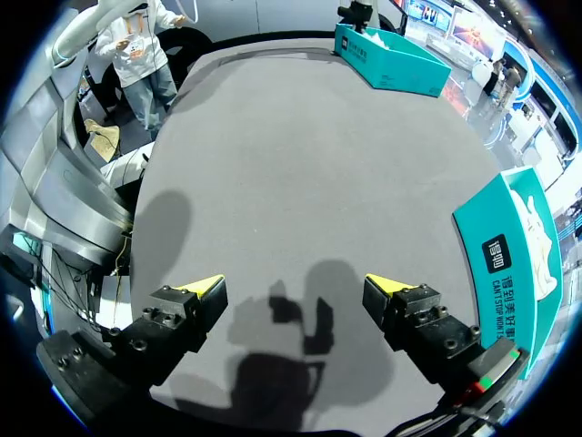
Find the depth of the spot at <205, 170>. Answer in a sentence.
The spot at <205, 170> lies at roughly 12.9 inches from the camera.
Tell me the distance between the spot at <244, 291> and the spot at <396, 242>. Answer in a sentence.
distance from the spot at <244, 291> to the spot at <396, 242> is roughly 9.2 inches
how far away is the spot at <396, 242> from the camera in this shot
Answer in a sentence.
From the viewpoint of this photo, the spot at <396, 242> is 10.3 inches away.
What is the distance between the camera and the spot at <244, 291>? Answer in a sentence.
The camera's distance to the spot at <244, 291> comes out to 9.4 inches.
